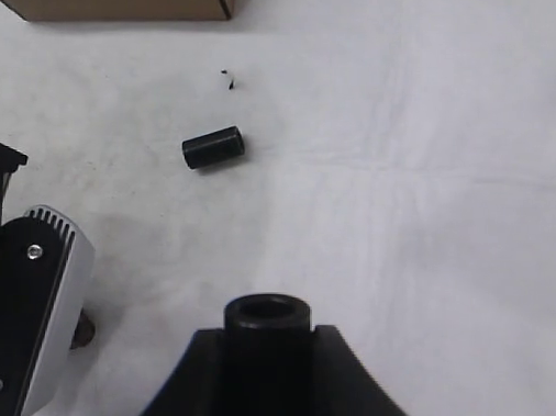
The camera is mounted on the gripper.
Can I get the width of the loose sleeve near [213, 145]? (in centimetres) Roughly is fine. 2
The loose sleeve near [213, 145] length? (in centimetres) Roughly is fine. 4
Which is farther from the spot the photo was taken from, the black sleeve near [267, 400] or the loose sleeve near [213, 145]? loose sleeve
